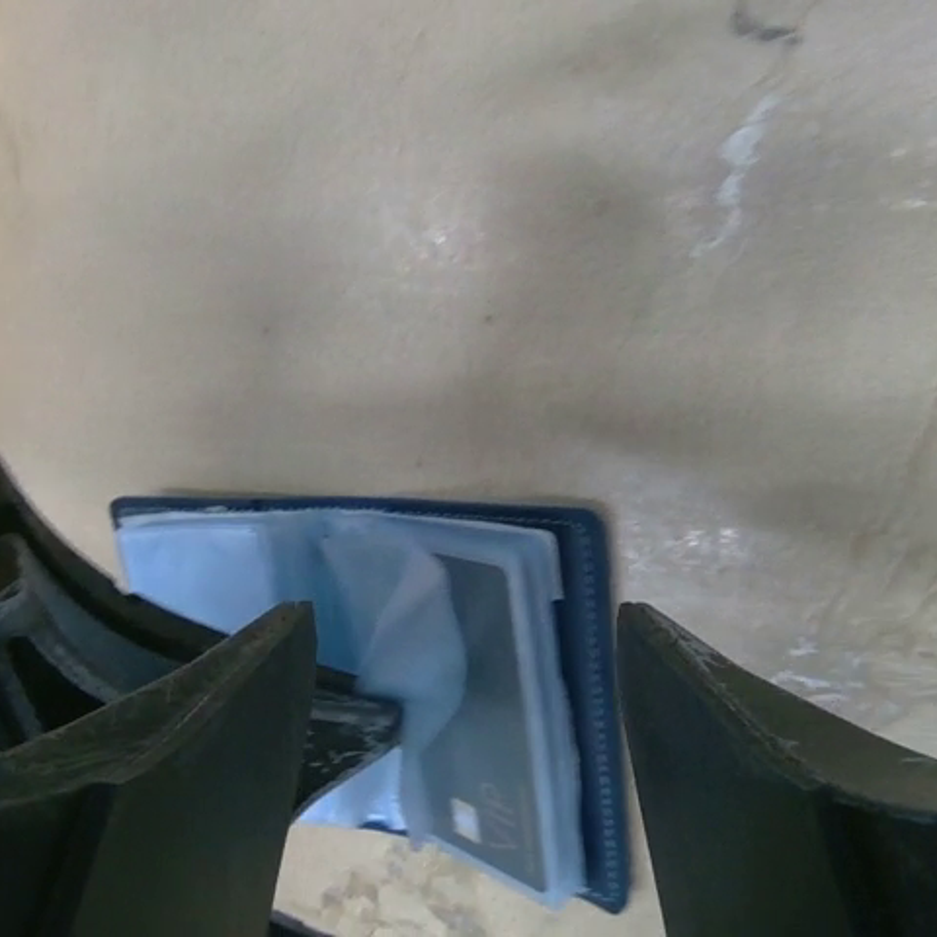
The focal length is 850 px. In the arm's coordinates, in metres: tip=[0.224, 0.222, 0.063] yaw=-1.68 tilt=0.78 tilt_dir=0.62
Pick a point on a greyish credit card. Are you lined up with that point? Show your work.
Greyish credit card: pixel (477, 756)
Going straight down, the gripper lands at: (590, 546)
Gap right in the image ≈ -0.025 m
Gap up in the image ≈ -0.059 m
Image right, in the arm's axes = (cos(yaw), sin(yaw)) = (cos(-1.68), sin(-1.68)) = (-0.109, -0.994)
Image up, in the arm's axes = (-sin(yaw), cos(yaw)) = (0.994, -0.109)
Move = gap right * image right + gap up * image up = -0.025 * (-0.109, -0.994) + (-0.059) * (0.994, -0.109) = (-0.056, 0.031) m
New position = tip + move = (0.224, 0.222) + (-0.056, 0.031) = (0.168, 0.253) m
Distance to move = sqrt((-0.056)^2 + 0.031^2) = 0.064 m
Lined up (within 0.02 m)? 0.064 >= 0.02, so no
